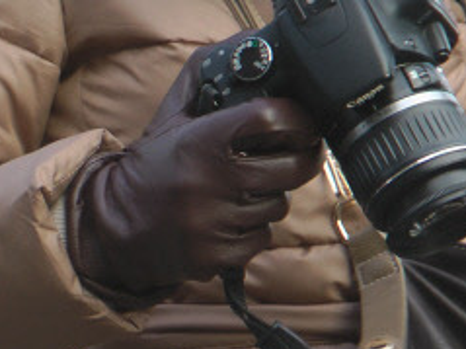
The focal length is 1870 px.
Prompt: Would a ruler show the black leather glove as wider than 1.3 inches?
a: Yes
b: No
Response: a

Prompt: At what distance from the camera does the camera lens appear?
a: 49.4 inches
b: 35.1 inches
Response: b

Prompt: how far away is the black leather glove from the camera in this shot
a: 35.2 inches
b: 22.8 inches
Response: a

